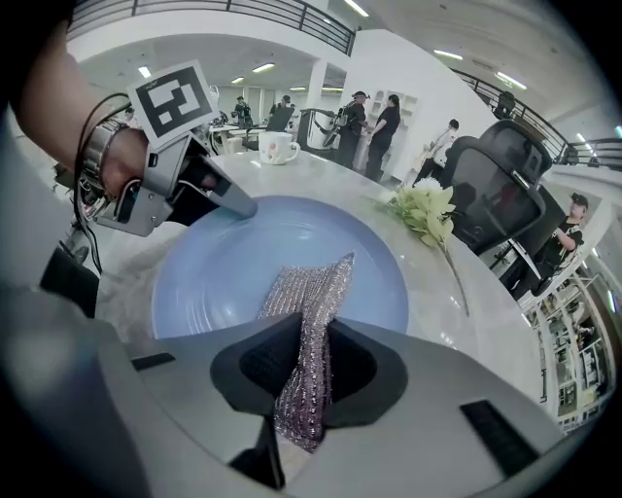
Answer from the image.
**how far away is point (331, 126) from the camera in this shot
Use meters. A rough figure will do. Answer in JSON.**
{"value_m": 2.74}

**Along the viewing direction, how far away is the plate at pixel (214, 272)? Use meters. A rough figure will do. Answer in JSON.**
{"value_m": 0.15}

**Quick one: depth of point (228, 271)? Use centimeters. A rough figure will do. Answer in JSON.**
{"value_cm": 15}

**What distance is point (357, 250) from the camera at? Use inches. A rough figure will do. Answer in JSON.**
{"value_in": 8}

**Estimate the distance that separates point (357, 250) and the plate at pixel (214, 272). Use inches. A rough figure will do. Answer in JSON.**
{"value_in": 7}

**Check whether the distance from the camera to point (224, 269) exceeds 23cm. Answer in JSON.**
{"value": false}

